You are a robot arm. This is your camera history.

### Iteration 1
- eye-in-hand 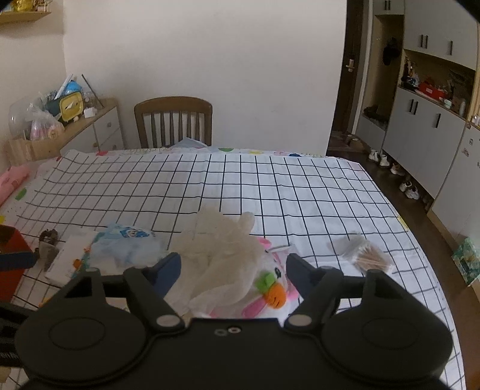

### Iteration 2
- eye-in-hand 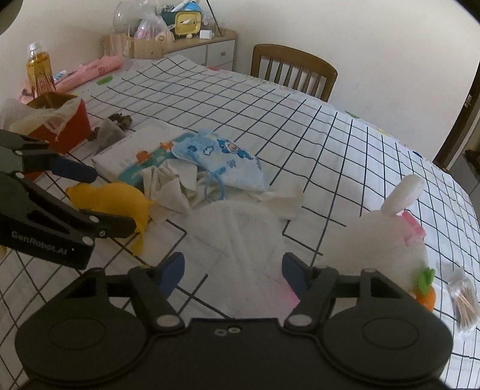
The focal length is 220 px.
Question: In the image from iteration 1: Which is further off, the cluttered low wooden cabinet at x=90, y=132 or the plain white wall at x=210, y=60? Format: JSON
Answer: {"estimate": "plain white wall"}


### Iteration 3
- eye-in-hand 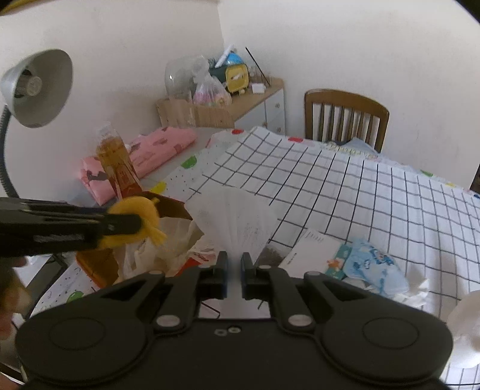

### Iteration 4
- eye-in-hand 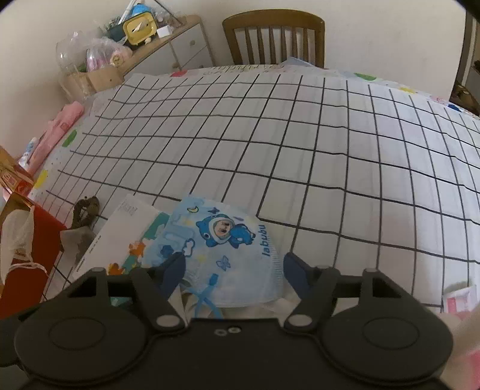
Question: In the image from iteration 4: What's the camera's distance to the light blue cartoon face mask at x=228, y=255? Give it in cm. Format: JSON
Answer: {"estimate_cm": 16.8}

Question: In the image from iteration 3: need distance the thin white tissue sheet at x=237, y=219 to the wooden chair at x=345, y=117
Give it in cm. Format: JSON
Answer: {"estimate_cm": 112.0}

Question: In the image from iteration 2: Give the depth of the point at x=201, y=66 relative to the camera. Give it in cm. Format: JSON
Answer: {"estimate_cm": 53.7}

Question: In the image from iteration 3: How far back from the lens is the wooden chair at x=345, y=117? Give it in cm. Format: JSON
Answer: {"estimate_cm": 100.2}

